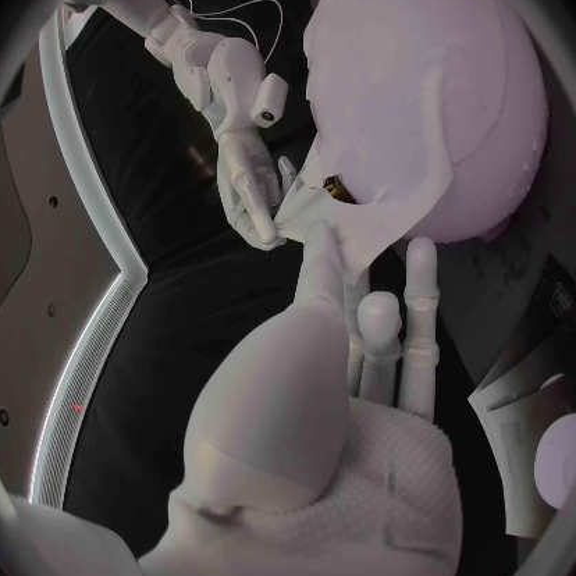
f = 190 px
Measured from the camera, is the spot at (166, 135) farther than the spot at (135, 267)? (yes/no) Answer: No
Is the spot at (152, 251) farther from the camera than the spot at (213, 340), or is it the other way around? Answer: The spot at (152, 251) is more distant.
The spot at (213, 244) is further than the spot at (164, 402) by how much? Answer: Around 60.0 cm, I think.
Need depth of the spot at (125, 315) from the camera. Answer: Approximately 105.0 cm.
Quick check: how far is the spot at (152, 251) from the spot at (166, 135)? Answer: Approximately 73.4 cm.
